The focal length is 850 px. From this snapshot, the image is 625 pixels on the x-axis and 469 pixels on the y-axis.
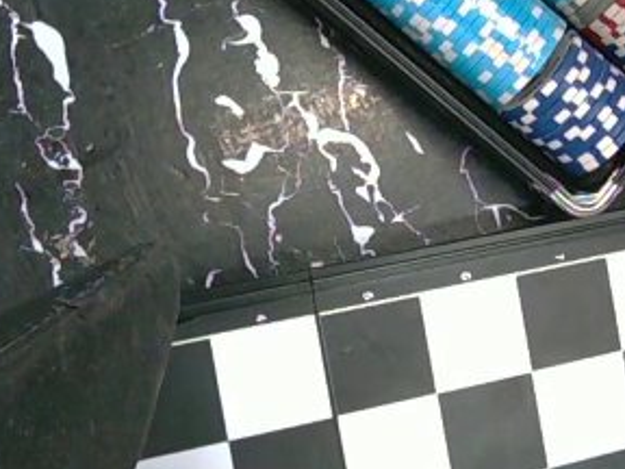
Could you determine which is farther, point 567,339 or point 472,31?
point 567,339

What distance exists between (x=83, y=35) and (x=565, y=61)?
0.557ft

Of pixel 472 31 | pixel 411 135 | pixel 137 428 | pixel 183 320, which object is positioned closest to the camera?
pixel 137 428

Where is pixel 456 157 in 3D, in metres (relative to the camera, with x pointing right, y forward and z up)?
(0.055, 0.320, 0.029)

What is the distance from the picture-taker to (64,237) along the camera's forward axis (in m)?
0.314

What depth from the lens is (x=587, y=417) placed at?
0.998 feet

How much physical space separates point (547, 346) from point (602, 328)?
0.071 feet

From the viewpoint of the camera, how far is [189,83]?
314 millimetres

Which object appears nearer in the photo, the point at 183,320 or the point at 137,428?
the point at 137,428

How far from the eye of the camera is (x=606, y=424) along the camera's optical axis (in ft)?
1.000

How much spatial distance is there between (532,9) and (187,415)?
178 mm

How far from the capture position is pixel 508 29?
27.0 centimetres

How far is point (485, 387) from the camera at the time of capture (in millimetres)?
302

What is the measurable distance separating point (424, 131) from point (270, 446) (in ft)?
0.410

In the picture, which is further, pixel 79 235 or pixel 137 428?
pixel 79 235

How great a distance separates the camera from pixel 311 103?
316mm

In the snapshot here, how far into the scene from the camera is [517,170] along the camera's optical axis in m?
0.291

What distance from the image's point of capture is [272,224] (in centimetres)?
31.7

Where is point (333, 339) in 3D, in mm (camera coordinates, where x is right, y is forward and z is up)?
(8, 299, -36)

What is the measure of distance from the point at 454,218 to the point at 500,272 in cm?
3.1

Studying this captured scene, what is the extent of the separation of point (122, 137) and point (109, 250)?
0.040 m

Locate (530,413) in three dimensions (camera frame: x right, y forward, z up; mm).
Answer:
(78, 303, -64)

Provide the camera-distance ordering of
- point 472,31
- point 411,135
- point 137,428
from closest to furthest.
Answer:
point 137,428, point 472,31, point 411,135
